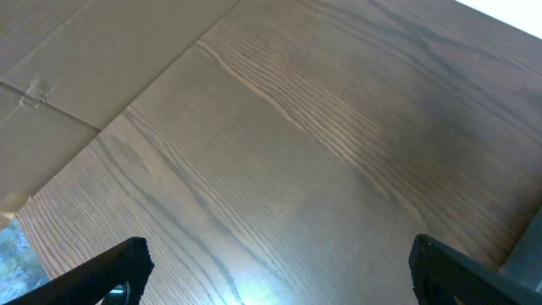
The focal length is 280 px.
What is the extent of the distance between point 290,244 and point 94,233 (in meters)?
0.325

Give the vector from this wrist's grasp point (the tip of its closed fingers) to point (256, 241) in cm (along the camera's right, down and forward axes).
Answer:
(-2.4, 9.5, 30.5)

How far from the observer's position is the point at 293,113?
1.495 ft

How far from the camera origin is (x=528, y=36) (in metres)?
0.429

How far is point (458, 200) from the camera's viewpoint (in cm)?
37.1

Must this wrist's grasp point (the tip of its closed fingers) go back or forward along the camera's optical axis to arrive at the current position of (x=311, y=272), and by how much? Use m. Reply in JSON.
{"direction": "forward", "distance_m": 0.279}

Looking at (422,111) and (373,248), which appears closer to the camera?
(373,248)

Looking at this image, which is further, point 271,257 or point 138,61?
point 138,61

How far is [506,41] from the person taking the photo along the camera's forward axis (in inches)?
17.03

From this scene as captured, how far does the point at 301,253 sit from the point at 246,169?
0.151m

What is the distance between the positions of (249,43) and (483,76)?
1.291ft

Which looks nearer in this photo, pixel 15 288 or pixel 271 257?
pixel 271 257

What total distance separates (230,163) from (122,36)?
27.1cm

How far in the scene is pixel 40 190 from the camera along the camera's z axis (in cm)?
49.7

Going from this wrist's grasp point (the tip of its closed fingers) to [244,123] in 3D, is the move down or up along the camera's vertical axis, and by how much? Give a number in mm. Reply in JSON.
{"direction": "up", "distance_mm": 84}

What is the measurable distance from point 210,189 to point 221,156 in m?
0.057

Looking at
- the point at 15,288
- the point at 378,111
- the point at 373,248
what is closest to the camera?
the point at 373,248

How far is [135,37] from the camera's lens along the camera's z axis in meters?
0.460

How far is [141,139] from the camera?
49.3 cm

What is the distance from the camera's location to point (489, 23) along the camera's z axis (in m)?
0.447

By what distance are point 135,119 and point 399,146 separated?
0.459 metres

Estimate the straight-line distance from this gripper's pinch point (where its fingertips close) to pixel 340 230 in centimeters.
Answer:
31.4

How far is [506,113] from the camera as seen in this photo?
1.301 feet

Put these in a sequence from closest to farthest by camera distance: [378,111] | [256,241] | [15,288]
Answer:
[256,241] → [378,111] → [15,288]

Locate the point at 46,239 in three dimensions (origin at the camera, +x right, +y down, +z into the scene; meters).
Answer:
(-0.387, 0.147, 0.464)

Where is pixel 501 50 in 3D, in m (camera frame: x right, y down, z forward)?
(0.360, -0.162, 0.428)

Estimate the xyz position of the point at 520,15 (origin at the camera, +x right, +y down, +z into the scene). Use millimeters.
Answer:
(388, -216, 429)
